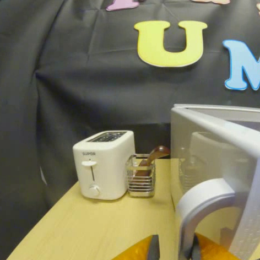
nearest pick (point (239, 116), the curved door handle seen at (196, 213)): The curved door handle seen at (196, 213)
camera-nearest of the table seen at (80, 235) and point (253, 87): The table seen at (80, 235)
dist the table seen at (80, 235) to point (253, 87): 97 cm
est. distance the curved door handle seen at (196, 213) to point (157, 164): 66 cm
point (75, 146) to point (216, 131) straight line: 42 cm
camera depth of point (165, 143): 79 cm
camera-to-point (157, 164) distance: 74 cm
depth excess of point (75, 146) over point (216, 131): 35 cm
